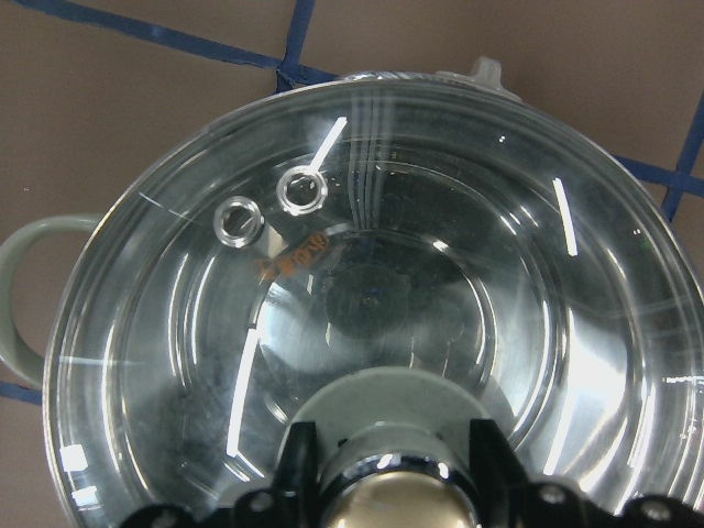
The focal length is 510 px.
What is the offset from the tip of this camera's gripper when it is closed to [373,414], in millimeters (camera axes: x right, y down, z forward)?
(-6, -14, -12)

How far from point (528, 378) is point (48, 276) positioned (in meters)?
0.283

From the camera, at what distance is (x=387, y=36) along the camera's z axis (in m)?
0.292

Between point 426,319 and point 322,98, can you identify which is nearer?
point 322,98

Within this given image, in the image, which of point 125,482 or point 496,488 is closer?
point 496,488

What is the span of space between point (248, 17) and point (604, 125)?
0.708ft

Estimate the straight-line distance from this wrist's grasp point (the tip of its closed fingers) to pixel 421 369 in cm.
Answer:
7.2

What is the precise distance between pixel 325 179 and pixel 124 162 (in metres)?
0.168

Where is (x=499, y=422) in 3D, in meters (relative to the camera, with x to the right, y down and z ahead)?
(0.066, 0.072, 0.231)

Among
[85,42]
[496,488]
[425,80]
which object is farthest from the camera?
[85,42]

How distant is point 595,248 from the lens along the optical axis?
19.0 cm

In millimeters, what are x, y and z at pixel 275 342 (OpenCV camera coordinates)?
(-33, 33, 216)

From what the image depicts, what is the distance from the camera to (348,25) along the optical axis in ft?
0.954

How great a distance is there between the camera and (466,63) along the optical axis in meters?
0.294

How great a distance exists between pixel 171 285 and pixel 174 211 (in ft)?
0.098

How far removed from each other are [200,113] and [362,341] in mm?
172

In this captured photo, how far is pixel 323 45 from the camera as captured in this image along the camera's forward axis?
29.2 centimetres

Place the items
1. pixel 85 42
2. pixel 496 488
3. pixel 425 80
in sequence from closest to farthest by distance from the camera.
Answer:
pixel 496 488, pixel 425 80, pixel 85 42

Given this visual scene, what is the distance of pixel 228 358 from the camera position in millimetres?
212

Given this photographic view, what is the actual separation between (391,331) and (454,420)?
0.077 meters

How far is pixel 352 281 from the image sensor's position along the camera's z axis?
218 millimetres

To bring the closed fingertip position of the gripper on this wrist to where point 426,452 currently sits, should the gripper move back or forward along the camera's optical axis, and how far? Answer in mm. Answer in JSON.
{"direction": "back", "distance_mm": 31}

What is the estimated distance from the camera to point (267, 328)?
215 mm

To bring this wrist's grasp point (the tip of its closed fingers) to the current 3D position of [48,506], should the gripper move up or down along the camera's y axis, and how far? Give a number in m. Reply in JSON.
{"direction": "down", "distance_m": 0.105}

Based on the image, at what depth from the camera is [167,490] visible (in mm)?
198

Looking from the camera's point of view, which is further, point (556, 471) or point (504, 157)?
point (556, 471)

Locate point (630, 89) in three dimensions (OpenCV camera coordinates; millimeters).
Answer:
(161, -102, 297)
